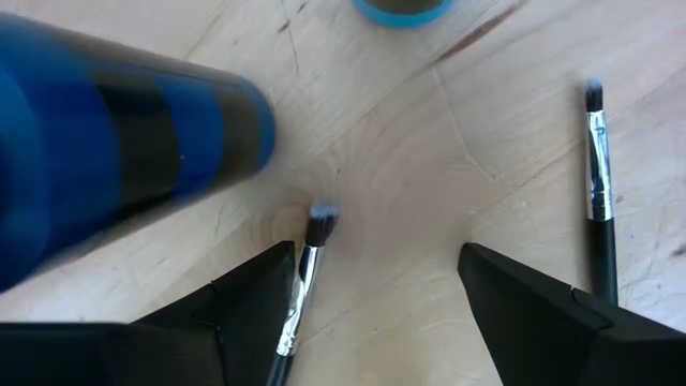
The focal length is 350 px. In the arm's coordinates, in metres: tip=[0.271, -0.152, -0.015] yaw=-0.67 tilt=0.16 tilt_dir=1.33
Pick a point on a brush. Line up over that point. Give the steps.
Brush: at (300, 281)
Where the gripper would land: (378, 256)
Offset right in the picture ≈ -0.024 m
Offset up in the picture ≈ -0.008 m
Picture right, in the arm's axes = (cos(yaw), sin(yaw)) = (cos(-0.67), sin(-0.67)) = (0.784, -0.621)
Picture up, in the arm's axes = (-sin(yaw), cos(yaw)) = (0.621, 0.784)
Move = offset right * picture right + offset up * picture up = -0.024 * (0.784, -0.621) + (-0.008) * (0.621, 0.784) = (-0.024, 0.009) m
New position = tip + move = (0.271, -0.152) + (-0.024, 0.009) = (0.247, -0.143) m
Length of the move = sqrt((-0.024)^2 + 0.009^2) = 0.026 m
Already lined up (within 0.02 m)? 0.026 >= 0.02, so no
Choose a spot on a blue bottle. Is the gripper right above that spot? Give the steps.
Blue bottle: at (118, 161)
Where the gripper would land: (378, 256)
Offset right in the picture ≈ -0.036 m
Offset up in the picture ≈ 0.036 m
Picture right, in the arm's axes = (cos(yaw), sin(yaw)) = (cos(-0.67), sin(-0.67)) = (0.784, -0.621)
Picture up, in the arm's axes = (-sin(yaw), cos(yaw)) = (0.621, 0.784)
Move = offset right * picture right + offset up * picture up = -0.036 * (0.784, -0.621) + 0.036 * (0.621, 0.784) = (-0.006, 0.051) m
New position = tip + move = (0.271, -0.152) + (-0.006, 0.051) = (0.265, -0.101) m
Length of the move = sqrt((-0.006)^2 + 0.051^2) = 0.051 m
Lined up (within 0.02 m)? 0.051 >= 0.02, so no
